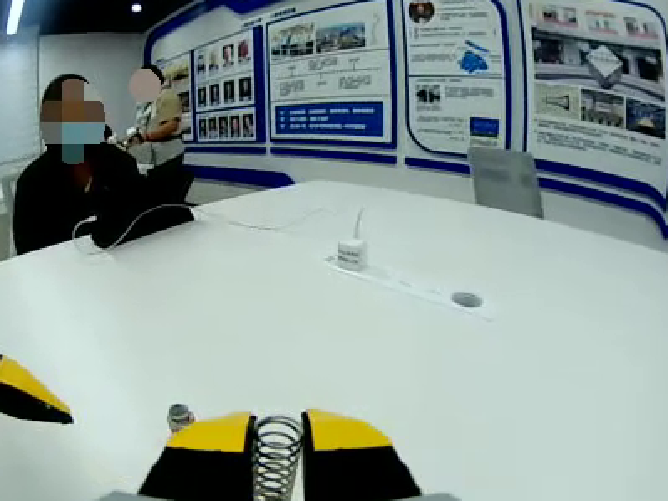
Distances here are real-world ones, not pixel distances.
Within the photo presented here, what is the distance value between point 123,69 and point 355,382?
5.162 metres

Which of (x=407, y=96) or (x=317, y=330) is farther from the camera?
(x=407, y=96)

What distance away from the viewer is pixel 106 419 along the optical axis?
205 millimetres

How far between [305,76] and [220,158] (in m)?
1.399

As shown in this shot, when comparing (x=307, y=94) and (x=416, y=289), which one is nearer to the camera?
(x=416, y=289)

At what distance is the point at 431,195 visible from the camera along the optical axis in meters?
2.249

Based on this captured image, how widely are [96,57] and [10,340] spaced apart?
491.5 centimetres

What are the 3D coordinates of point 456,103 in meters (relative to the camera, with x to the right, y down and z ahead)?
(0.769, -0.880, 1.926)

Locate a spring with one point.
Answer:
(275, 466)

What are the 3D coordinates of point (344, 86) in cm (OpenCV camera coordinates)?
(10.2, -117.6, 234.8)

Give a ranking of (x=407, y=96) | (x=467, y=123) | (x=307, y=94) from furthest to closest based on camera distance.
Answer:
(x=307, y=94) > (x=407, y=96) > (x=467, y=123)

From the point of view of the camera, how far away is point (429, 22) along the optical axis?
1821 mm

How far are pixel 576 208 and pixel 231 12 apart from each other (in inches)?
128.53

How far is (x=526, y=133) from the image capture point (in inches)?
68.16

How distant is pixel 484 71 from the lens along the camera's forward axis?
5.731ft

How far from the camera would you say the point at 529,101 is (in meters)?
1.651

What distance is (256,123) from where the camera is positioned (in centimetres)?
296.0

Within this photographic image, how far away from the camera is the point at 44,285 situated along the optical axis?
39.9cm
